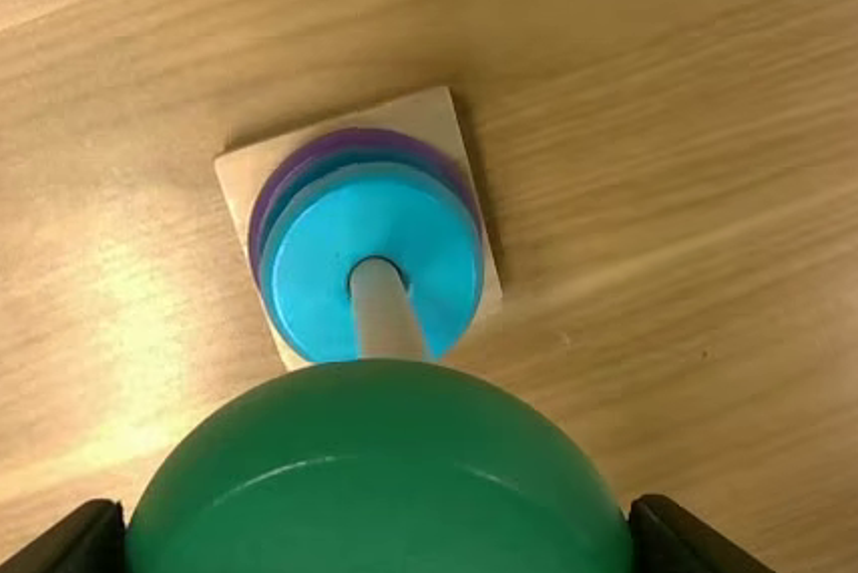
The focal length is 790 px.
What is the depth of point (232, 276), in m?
0.299
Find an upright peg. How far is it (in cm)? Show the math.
Location: (380, 310)
Opposite edges: (355, 319), (410, 305)
Size in pixels = sqrt((410 - 355)**2 + (319 - 305)**2) = 57 px
Physical size ~ 1.3 cm
Depth = focal length * physical size / size in pixels = 790 * 1.3 / 57 = 18.0 cm
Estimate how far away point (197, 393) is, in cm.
31.0
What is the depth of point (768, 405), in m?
0.324
